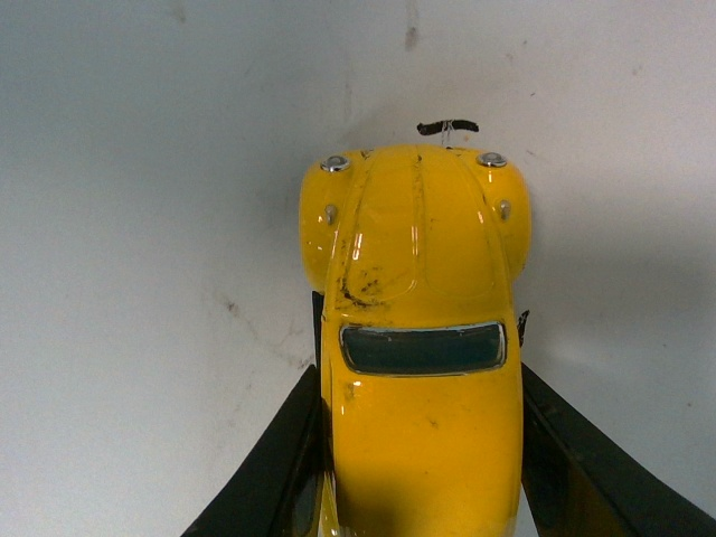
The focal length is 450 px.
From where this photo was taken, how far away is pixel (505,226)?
Around 8.6 cm.

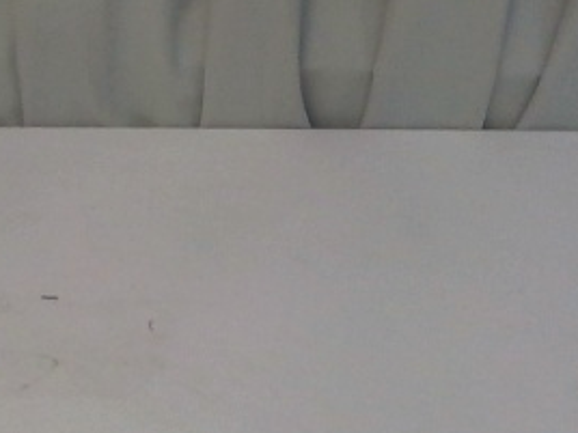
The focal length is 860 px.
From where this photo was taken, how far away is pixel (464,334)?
Around 50.4 cm.

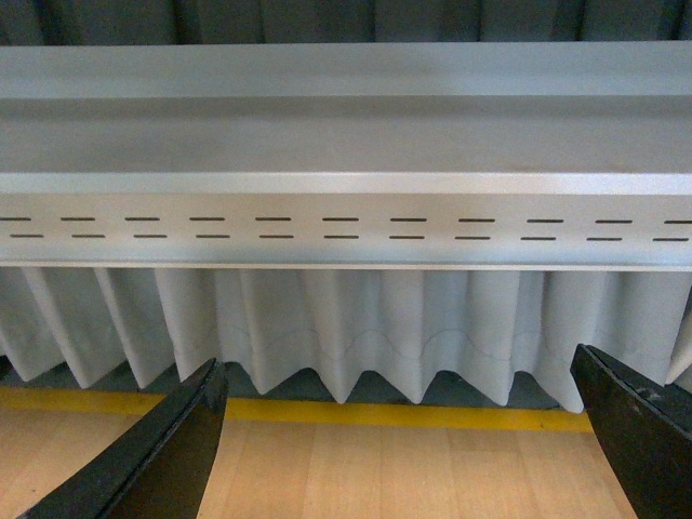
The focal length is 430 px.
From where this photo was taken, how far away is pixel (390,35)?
Around 55.3 cm.

